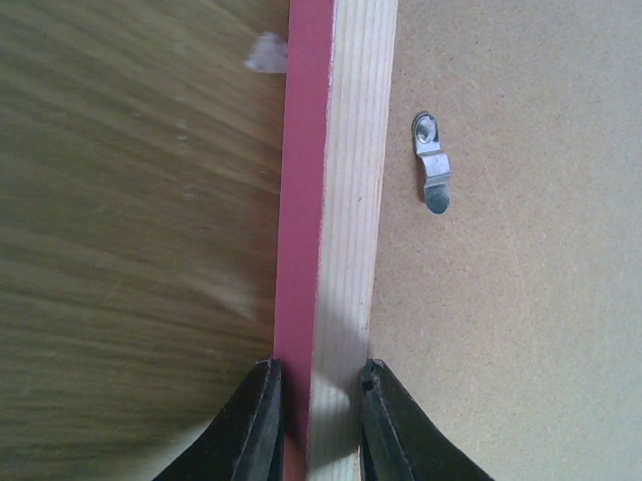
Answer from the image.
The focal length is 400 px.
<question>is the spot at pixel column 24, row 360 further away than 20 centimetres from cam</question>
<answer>no</answer>
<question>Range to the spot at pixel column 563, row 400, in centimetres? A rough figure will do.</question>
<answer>roughly 17 centimetres</answer>
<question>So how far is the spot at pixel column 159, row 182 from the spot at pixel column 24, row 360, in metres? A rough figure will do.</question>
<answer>roughly 0.04 metres</answer>
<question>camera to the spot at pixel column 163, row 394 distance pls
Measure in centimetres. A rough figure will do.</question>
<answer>roughly 9 centimetres</answer>
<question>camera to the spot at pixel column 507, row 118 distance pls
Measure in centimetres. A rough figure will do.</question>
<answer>roughly 12 centimetres</answer>
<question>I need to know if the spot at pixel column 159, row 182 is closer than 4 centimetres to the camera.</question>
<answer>no</answer>
